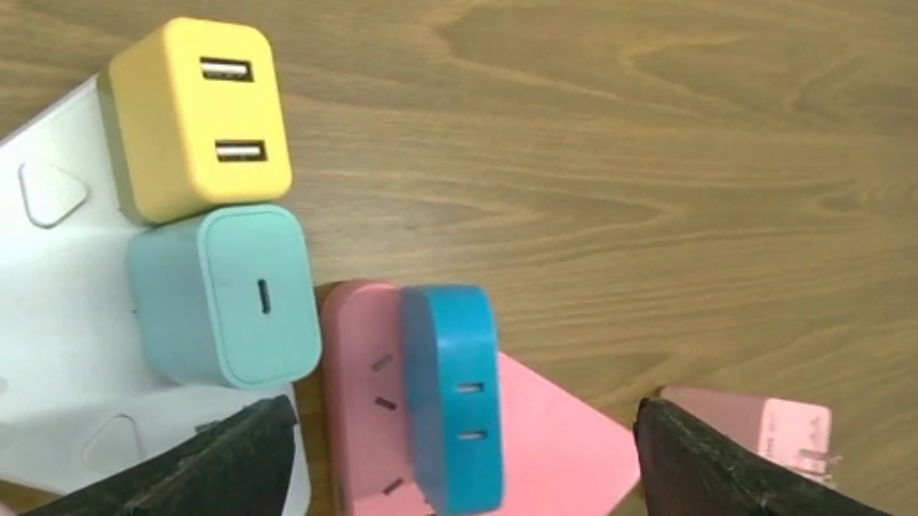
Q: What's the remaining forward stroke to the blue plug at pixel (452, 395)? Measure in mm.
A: 20 mm ahead.
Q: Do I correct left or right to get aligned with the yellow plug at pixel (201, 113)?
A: For the yellow plug at pixel (201, 113), it's left.
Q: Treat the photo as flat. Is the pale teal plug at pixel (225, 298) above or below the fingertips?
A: In the photo, the pale teal plug at pixel (225, 298) is above the fingertips.
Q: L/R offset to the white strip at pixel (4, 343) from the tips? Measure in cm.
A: 10.8 cm to the left.
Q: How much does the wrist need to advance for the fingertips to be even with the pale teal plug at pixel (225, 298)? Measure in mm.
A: 24 mm more.
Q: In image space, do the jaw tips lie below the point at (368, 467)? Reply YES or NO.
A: NO.
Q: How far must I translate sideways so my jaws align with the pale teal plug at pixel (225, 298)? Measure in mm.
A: I'd say 54 mm to the left.
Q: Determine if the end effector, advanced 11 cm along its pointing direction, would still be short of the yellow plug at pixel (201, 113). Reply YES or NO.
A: NO.
